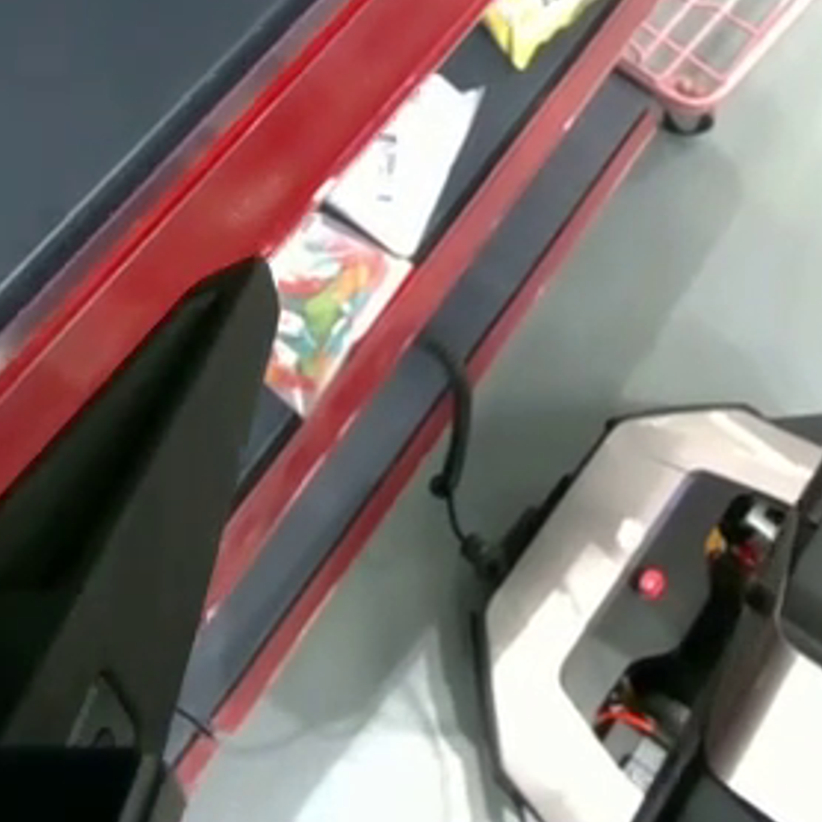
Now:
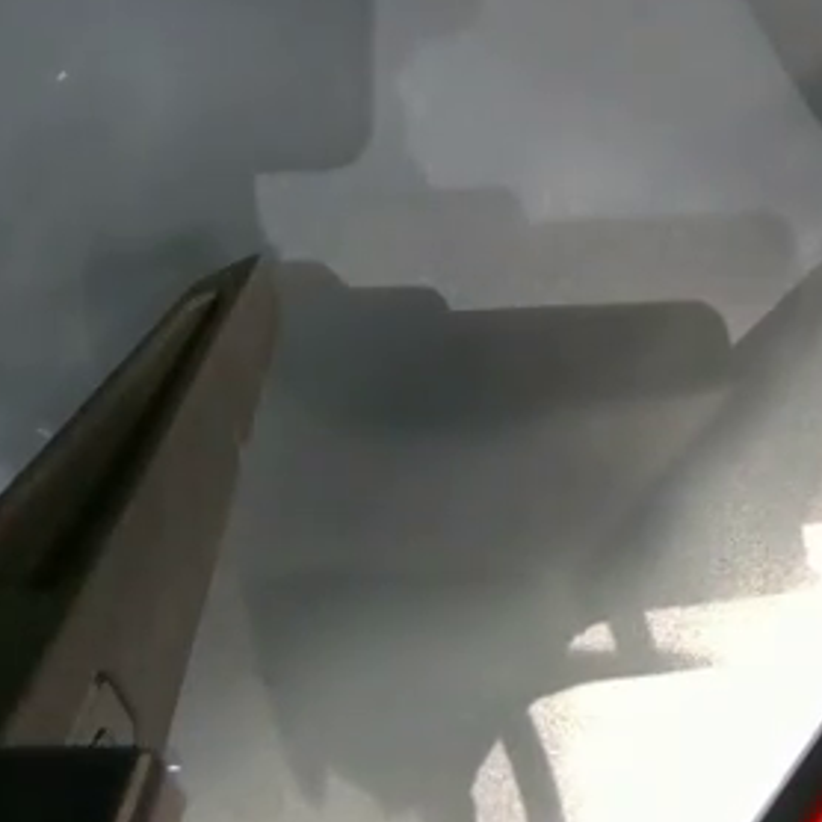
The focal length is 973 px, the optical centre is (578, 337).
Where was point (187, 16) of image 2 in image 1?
out of view
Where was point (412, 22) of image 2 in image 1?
out of view
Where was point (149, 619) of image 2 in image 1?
on the gripper
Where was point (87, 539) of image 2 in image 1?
on the gripper
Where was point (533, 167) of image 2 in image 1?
out of view
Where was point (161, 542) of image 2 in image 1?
on the gripper
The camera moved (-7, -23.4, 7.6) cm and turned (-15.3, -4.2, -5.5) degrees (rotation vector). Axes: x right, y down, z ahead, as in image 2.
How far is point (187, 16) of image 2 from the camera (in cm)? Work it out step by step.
Match in image 1: out of view, so can't triangulate
Estimated depth ~ 13.5 cm
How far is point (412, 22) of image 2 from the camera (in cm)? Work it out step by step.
Match in image 1: out of view, so can't triangulate
Estimated depth ~ 14.2 cm
